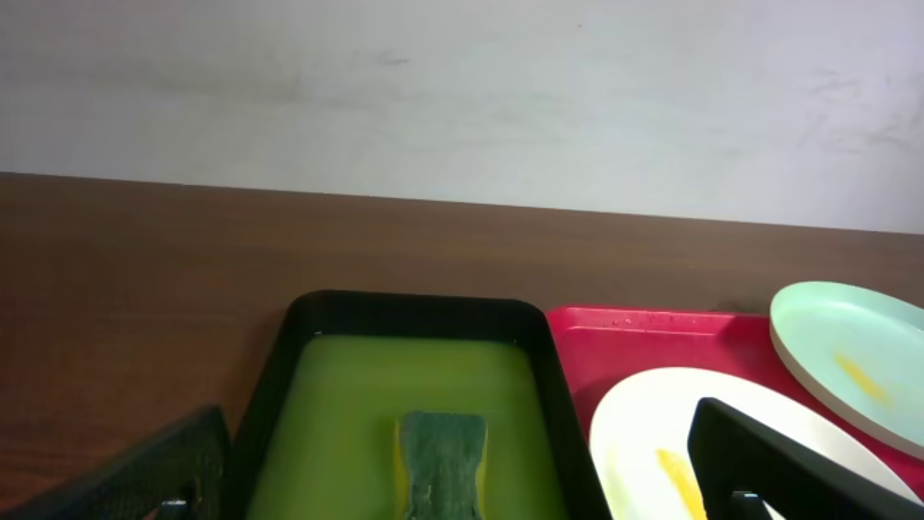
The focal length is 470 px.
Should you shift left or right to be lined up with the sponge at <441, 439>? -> left
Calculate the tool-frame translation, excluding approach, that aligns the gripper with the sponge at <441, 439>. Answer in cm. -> 1.2 centimeters left; 13.1 centimeters down
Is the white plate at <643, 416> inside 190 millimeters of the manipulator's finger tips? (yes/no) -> no
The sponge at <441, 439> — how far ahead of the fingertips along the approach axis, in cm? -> roughly 11.9 centimeters
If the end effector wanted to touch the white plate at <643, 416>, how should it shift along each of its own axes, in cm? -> 12.3 centimeters right; 16.3 centimeters down; 16.8 centimeters forward
